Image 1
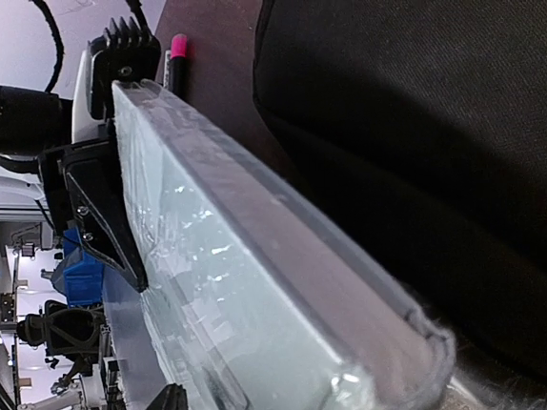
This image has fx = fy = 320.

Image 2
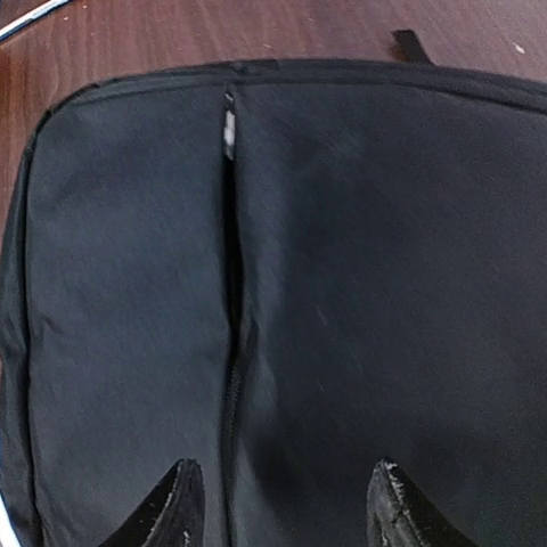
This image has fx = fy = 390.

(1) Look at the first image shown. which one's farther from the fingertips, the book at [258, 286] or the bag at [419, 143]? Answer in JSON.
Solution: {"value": "bag"}
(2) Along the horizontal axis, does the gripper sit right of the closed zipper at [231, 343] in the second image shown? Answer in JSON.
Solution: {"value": true}
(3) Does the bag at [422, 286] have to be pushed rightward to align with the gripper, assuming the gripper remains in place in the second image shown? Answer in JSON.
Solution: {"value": false}
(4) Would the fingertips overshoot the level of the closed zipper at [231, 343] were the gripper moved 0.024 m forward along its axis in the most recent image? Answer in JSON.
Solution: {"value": false}
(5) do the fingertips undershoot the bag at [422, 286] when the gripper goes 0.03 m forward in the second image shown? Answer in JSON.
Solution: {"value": true}
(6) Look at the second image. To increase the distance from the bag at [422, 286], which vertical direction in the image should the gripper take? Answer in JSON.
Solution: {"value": "down"}
